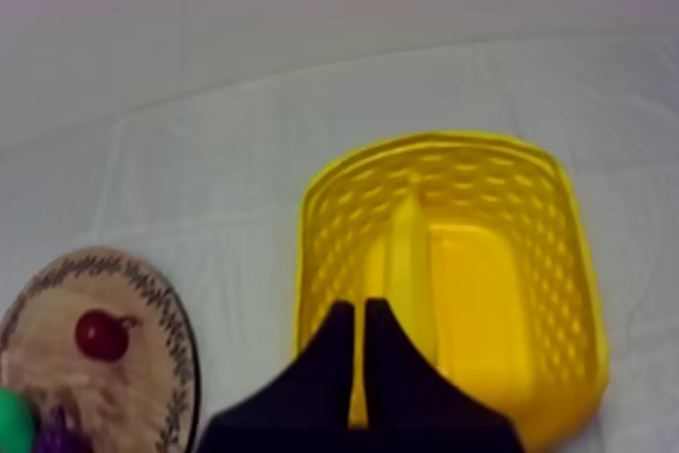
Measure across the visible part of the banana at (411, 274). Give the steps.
Actual span ≈ 3.6 cm
Opposite edges: (386, 277), (430, 273)
Span in the image = √((430 - 386)² + (277 - 273)²) = 44 px
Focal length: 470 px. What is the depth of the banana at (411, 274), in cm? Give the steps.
Depth = focal length × actual span / span in the image = 470 × 3.6 / 44 = 38.5 cm
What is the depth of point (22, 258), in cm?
46.3
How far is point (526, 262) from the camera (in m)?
0.362
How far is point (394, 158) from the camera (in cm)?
33.6
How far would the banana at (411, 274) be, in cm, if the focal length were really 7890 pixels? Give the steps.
Depth = focal length × actual span / span in the image = 7890 × 3.6 / 44 = 645.5 cm
